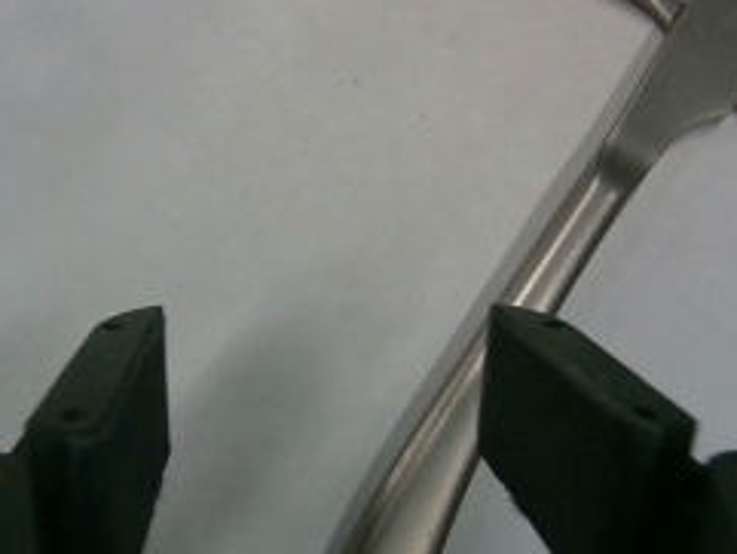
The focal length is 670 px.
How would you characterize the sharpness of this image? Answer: Somewhat soft and slightly blurry.
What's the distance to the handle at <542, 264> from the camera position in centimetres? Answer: 15.1
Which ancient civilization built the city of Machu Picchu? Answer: Machu Picchu was built by the Inca civilization.
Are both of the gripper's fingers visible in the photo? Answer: Yes, both are visible.
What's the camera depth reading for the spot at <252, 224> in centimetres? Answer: 13.9
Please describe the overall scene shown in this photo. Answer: Two dark gripper fingers extend into the lower part of the view above a plain, pale surface. A shiny metal utensil resembling a table knife runs diagonally from the bottom toward the upper right, passing partly behind the right finger. Part of another metal object is just visible at the top edge near the right corner.
